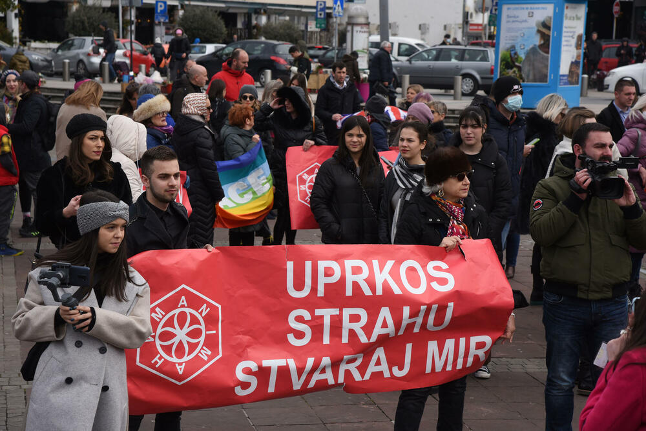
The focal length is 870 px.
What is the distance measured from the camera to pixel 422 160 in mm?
6156

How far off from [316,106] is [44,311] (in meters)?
9.04

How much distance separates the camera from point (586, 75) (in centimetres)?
2720

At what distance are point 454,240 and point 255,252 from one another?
3.54ft

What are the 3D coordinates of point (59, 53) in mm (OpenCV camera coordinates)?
(-9991, -6166, 33062)

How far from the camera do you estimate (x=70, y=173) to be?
531 cm

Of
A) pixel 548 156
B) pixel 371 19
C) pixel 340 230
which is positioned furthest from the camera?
pixel 371 19

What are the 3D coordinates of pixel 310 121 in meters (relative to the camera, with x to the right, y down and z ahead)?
(-0.13, -0.96, 8.85)

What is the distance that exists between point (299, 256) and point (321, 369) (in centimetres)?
62

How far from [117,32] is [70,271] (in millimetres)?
44467

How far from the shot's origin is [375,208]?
257 inches

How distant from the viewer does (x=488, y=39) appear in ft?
166

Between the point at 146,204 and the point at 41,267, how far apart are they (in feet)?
3.37

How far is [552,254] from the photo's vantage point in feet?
15.3

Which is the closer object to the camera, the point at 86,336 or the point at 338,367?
the point at 86,336

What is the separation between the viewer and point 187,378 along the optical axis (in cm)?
443

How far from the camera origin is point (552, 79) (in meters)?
19.7

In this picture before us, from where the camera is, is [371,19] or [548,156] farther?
[371,19]

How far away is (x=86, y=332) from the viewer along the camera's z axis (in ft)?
11.4

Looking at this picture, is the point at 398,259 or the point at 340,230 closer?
the point at 398,259

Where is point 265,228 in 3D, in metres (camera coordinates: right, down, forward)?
(-0.61, 0.14, 9.23)

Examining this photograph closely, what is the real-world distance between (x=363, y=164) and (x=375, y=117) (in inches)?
93.9

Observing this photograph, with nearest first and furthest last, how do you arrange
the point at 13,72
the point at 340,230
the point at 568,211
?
the point at 568,211, the point at 340,230, the point at 13,72
